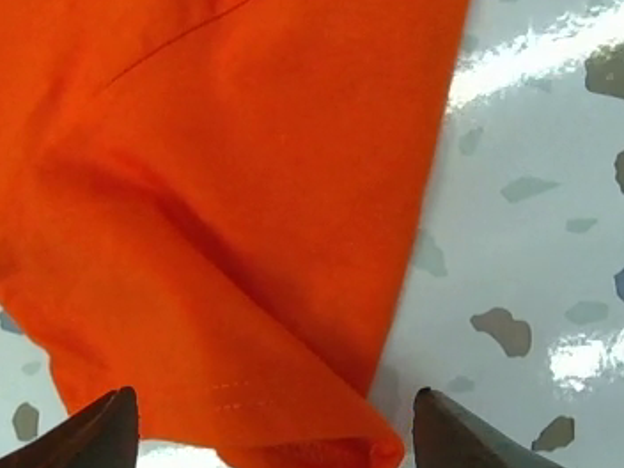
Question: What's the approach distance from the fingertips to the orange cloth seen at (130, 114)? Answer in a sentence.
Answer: Along the gripper's pointing direction, the orange cloth seen at (130, 114) lies ahead of the fingertips by 0.119 m.

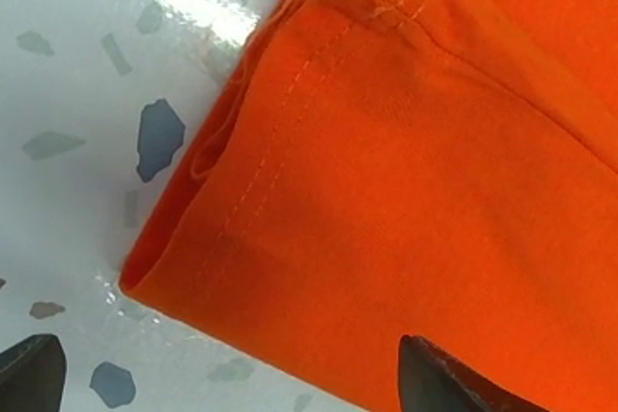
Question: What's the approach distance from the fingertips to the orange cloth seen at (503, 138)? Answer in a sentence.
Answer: Along the gripper's pointing direction, the orange cloth seen at (503, 138) lies ahead of the fingertips by 0.078 m.

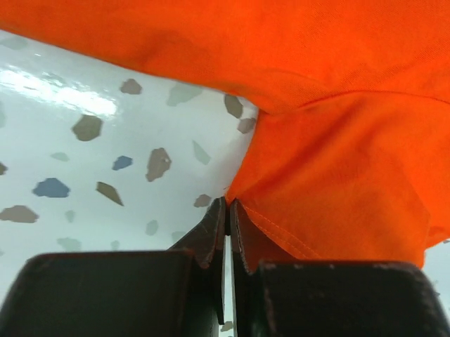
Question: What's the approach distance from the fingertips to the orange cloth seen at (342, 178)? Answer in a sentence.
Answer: Along the gripper's pointing direction, the orange cloth seen at (342, 178) lies ahead of the fingertips by 0.015 m.

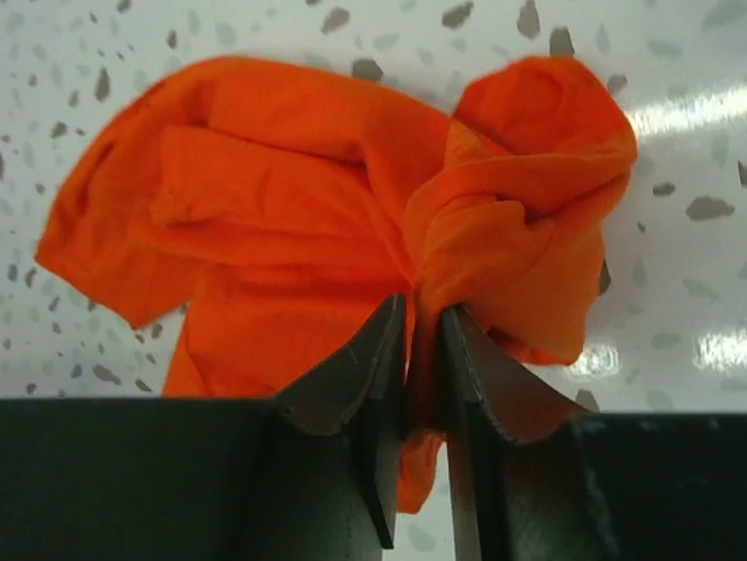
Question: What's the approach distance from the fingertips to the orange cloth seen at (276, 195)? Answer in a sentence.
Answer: Along the gripper's pointing direction, the orange cloth seen at (276, 195) lies ahead of the fingertips by 0.142 m.

